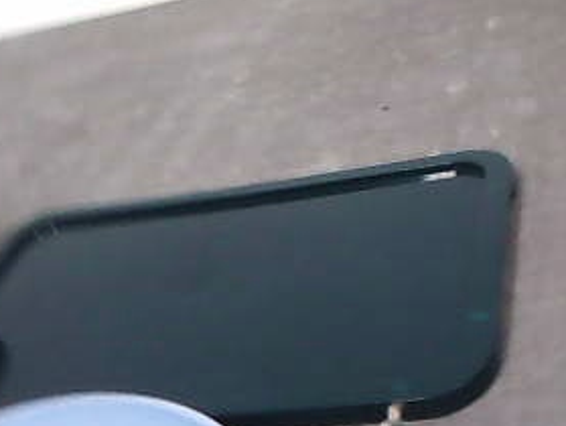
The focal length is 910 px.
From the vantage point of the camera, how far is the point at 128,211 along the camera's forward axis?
1.570 ft

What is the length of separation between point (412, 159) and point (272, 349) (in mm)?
142

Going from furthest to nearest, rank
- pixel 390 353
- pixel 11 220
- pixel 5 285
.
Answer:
pixel 11 220
pixel 5 285
pixel 390 353

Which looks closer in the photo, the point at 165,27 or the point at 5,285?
the point at 5,285

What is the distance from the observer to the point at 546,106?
0.446 meters

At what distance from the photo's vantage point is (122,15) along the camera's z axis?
810 millimetres

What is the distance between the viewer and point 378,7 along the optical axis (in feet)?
2.097

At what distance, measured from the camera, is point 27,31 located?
0.854m

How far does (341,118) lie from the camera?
1.662 feet

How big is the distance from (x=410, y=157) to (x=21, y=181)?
0.251 metres

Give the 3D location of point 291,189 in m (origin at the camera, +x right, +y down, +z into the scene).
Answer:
(0.004, -0.011, 0.445)

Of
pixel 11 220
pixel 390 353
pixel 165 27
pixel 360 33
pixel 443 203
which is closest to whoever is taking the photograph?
pixel 390 353

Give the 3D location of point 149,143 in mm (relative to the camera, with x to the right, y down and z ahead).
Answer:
(-79, -41, 561)

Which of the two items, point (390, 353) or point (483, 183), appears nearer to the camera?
point (390, 353)

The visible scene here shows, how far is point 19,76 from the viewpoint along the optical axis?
75.4cm

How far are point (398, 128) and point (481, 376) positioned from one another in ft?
0.672

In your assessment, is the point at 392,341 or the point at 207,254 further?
the point at 207,254

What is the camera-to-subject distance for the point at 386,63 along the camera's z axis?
0.552 metres

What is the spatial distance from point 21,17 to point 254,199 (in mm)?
482

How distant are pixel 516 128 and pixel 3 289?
0.850ft

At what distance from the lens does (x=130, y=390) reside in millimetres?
352

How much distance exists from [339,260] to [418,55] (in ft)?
0.684

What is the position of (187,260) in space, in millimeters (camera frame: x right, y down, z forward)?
(-43, 22, 420)
